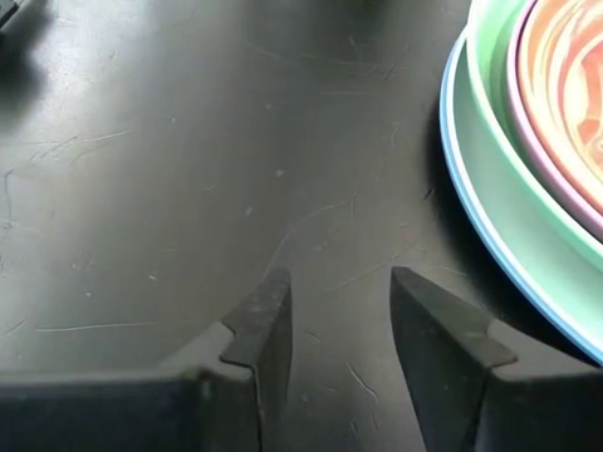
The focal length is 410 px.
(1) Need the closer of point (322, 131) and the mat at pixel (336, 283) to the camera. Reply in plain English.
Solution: The nearer to the camera, of point (322, 131) and the mat at pixel (336, 283), is the mat at pixel (336, 283).
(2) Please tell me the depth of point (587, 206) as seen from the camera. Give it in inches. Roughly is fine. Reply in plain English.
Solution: The distance from the camera to point (587, 206) is 6 inches.
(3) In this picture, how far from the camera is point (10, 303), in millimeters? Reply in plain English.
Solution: From the viewpoint of this photo, point (10, 303) is 180 millimeters away.
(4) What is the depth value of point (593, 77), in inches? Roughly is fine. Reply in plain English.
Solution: The distance from the camera to point (593, 77) is 7 inches.
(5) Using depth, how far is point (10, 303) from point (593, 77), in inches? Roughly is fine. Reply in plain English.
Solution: The distance of point (10, 303) from point (593, 77) is about 11 inches.
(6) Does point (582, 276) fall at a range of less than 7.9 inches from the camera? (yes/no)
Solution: Yes.
